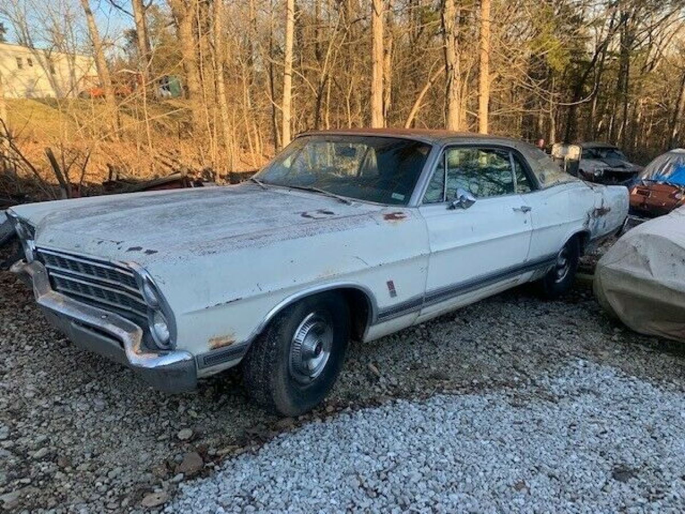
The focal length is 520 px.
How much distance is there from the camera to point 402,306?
11.0 ft

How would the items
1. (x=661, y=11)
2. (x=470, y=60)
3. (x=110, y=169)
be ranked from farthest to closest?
(x=661, y=11) → (x=470, y=60) → (x=110, y=169)

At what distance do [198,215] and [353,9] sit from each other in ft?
44.6

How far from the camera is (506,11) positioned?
42.2ft

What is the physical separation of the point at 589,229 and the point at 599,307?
0.82 meters

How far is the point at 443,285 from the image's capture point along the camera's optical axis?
143 inches

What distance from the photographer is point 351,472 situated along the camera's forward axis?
8.32ft

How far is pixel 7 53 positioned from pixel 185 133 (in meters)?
5.39

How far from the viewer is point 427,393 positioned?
11.0 feet

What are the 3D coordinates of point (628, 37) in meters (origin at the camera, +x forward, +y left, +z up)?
(24.47, -13.51, 10.35)

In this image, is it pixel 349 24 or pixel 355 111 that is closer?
pixel 349 24

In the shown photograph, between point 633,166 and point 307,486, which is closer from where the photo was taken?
point 307,486

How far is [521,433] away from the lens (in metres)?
2.92

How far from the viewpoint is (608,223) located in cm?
576

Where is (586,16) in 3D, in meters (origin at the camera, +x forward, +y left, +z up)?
(21.08, -9.94, 9.80)

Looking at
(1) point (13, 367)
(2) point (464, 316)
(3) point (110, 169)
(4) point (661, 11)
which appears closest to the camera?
(1) point (13, 367)

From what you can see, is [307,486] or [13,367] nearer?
[307,486]

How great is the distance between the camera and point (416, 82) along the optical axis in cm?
1745

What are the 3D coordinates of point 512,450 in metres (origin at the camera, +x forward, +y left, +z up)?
(2.77, -0.91, -1.03)

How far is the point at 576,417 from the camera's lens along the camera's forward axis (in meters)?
3.13

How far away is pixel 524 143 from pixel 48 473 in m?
4.51

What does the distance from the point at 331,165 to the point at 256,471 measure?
7.54 ft

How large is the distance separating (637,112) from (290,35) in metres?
25.5
